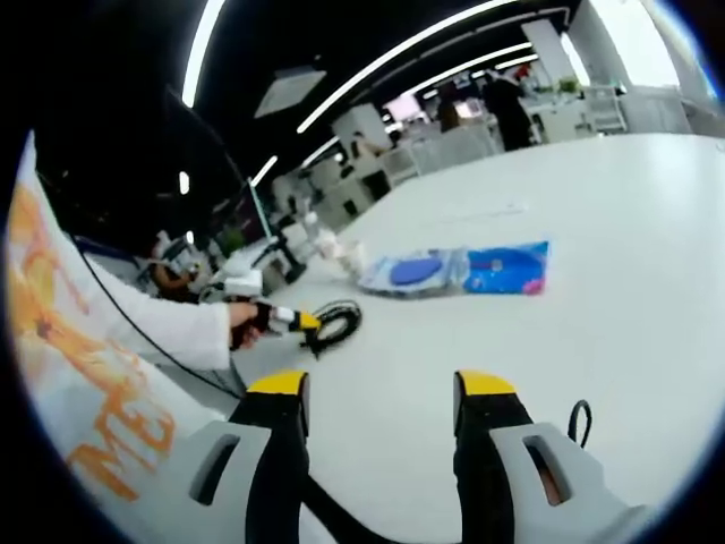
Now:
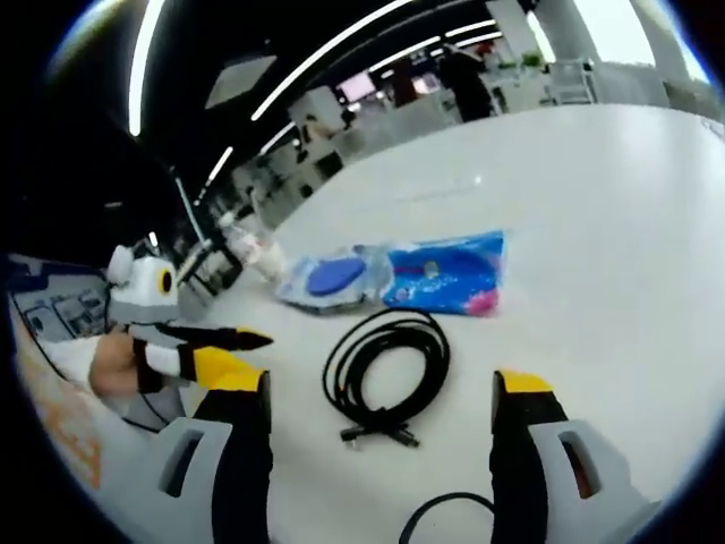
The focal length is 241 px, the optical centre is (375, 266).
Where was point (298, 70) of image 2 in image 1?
[345, 87]
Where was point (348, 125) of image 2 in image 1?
[395, 144]
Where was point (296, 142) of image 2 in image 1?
[339, 157]
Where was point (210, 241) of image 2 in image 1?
[276, 239]
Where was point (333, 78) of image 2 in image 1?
[378, 97]
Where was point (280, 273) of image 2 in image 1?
[361, 268]
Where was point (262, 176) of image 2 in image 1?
[303, 187]
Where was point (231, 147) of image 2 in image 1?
[276, 157]
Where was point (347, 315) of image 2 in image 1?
[431, 298]
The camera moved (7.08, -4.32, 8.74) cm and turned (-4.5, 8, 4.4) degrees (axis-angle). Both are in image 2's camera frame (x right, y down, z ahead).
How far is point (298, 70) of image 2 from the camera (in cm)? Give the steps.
Same point in image 1: (345, 87)
Lens distortion: too large to triangulate
Estimated depth ≈ 296.4 cm
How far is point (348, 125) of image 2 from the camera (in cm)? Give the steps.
Same point in image 1: (395, 144)
Lens distortion: too large to triangulate
Estimated depth ≈ 269.9 cm
